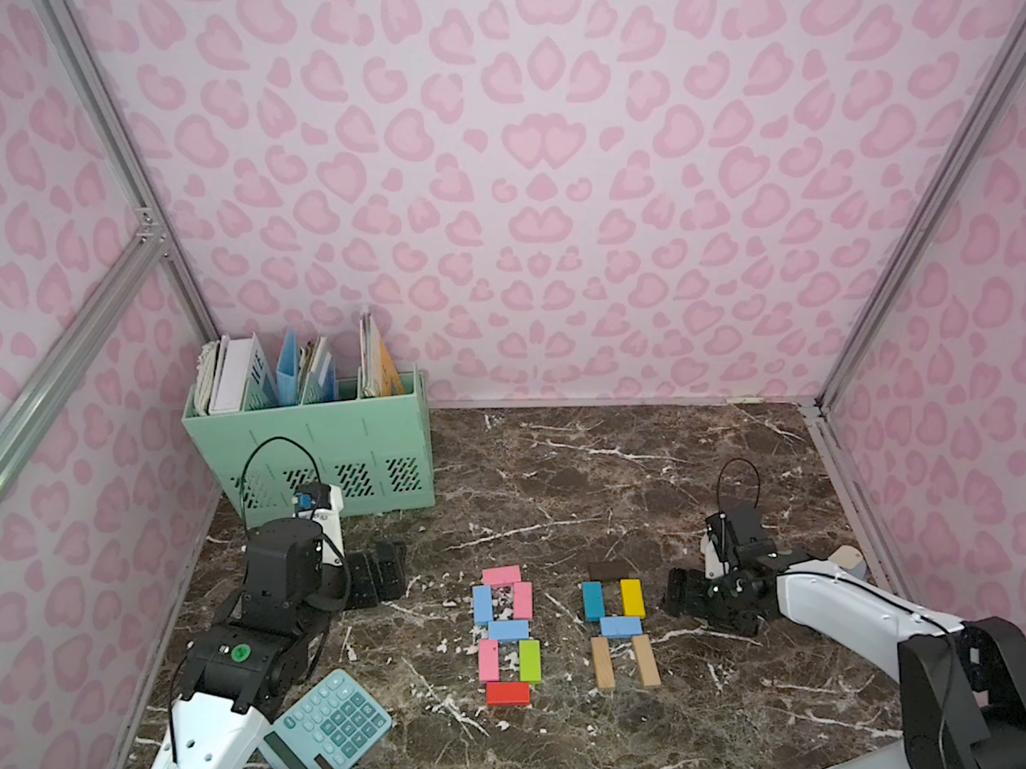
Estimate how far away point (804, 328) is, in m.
1.144
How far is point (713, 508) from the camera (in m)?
1.075
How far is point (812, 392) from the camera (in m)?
1.268
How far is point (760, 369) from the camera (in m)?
1.227
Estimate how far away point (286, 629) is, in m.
0.552
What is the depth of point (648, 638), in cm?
91.4
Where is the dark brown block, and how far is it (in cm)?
(600, 569), 99.5 cm
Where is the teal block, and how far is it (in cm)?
(592, 591), 96.6 cm
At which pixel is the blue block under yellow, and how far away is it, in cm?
(617, 626), 92.4 cm
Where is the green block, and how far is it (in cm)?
(530, 652), 90.1 cm
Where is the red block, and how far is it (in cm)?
(503, 692), 86.9 cm
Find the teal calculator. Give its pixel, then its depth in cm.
(340, 706), 84.4 cm
